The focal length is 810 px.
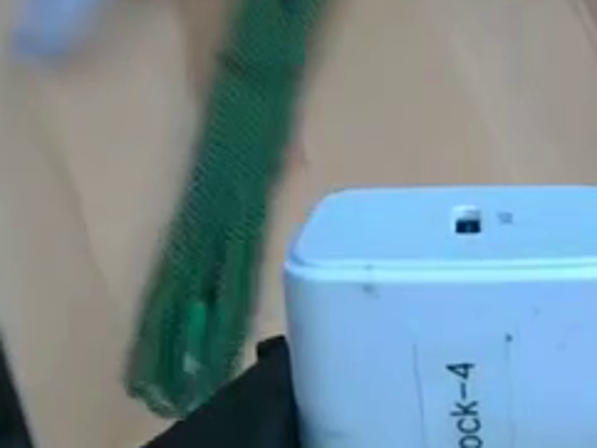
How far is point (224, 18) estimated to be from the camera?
24.0cm

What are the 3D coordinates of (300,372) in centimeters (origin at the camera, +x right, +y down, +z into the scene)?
(0.1, 1.6, 8.7)

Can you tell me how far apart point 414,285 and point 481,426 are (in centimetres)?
1.7

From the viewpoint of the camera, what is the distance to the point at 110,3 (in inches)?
10.37

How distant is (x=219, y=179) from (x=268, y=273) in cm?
3.0

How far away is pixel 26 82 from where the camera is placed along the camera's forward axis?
0.925 feet

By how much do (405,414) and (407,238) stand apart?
19 millimetres

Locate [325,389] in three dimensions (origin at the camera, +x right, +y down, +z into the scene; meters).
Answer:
(0.003, 0.018, 0.086)

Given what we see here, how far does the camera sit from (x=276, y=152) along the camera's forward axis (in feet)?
0.749

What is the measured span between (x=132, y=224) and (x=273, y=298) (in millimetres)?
56

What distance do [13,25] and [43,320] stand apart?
0.326 feet

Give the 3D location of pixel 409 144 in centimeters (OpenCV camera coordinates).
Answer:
(3.0, -2.1, 20.9)

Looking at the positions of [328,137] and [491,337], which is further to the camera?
[328,137]

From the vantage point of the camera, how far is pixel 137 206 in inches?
10.07

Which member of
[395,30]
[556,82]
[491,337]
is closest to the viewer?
[491,337]

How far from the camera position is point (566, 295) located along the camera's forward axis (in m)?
0.077

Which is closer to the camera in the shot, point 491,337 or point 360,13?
point 491,337

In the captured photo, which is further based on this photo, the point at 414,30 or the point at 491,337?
the point at 414,30

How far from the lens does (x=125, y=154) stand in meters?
0.259

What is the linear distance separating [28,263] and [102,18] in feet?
0.276

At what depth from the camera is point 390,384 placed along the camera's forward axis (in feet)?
0.275

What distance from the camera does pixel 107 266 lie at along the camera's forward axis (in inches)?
10.29

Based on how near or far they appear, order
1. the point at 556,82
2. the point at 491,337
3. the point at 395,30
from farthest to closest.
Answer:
the point at 395,30 > the point at 556,82 > the point at 491,337
